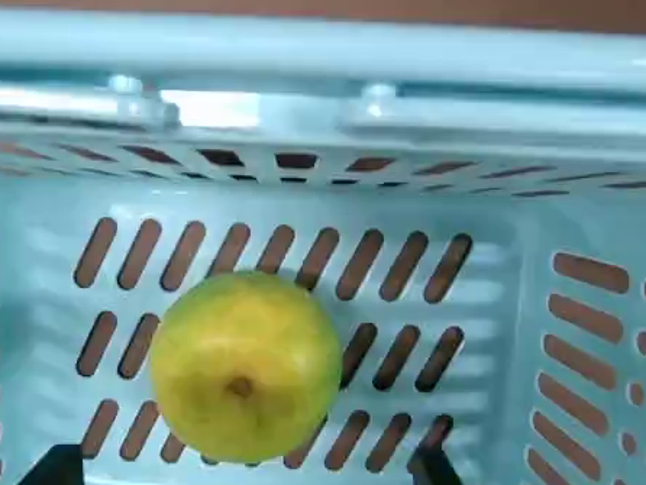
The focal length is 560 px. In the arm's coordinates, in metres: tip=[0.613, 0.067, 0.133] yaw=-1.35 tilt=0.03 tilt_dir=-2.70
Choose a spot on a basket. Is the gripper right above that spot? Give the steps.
Basket: pixel (396, 39)
Going straight down, the gripper lands at: (262, 379)
Gap right in the image ≈ 0.028 m
Gap up in the image ≈ 0.097 m
Image right, in the arm's axes = (cos(yaw), sin(yaw)) = (cos(-1.35), sin(-1.35)) = (0.219, -0.976)
Image up, in the arm's axes = (-sin(yaw), cos(yaw)) = (0.976, 0.219)
Move = gap right * image right + gap up * image up = 0.028 * (0.219, -0.976) + 0.097 * (0.976, 0.219) = (0.101, -0.006) m
Target = tip + move = (0.613, 0.067) + (0.101, -0.006) = (0.714, 0.061) m
Length of the move = sqrt(0.101^2 + (-0.006)^2) = 0.101 m
Lined up (within 0.02 m)? 0.101 >= 0.02, so no
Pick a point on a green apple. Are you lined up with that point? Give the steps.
Green apple: pixel (248, 365)
Going straight down, the gripper lands at: (262, 379)
Gap right in the image ≈ -0.005 m
Gap up in the image ≈ 0.005 m
Image right, in the arm's axes = (cos(yaw), sin(yaw)) = (cos(-1.35), sin(-1.35)) = (0.219, -0.976)
Image up, in the arm's axes = (-sin(yaw), cos(yaw)) = (0.976, 0.219)
Move = gap right * image right + gap up * image up = -0.005 * (0.219, -0.976) + 0.005 * (0.976, 0.219) = (0.004, 0.006) m
Target = tip + move = (0.613, 0.067) + (0.004, 0.006) = (0.617, 0.073) m
Length of the move = sqrt(0.004^2 + 0.006^2) = 0.007 m
Lined up (within 0.02 m)? 0.007 < 0.02, so yes
